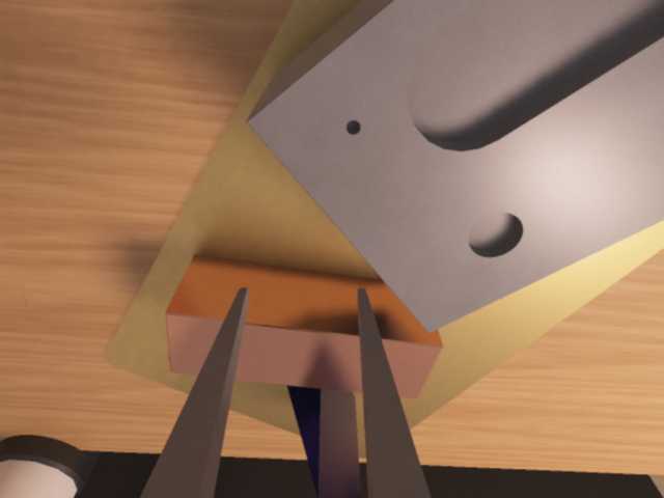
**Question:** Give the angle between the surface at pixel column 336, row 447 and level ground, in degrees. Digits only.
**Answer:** 90

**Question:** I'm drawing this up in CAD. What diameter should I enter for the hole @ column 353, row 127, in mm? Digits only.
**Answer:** 5

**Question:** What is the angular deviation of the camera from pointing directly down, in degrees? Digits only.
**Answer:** 34

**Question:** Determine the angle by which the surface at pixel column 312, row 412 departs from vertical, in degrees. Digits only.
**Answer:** 0

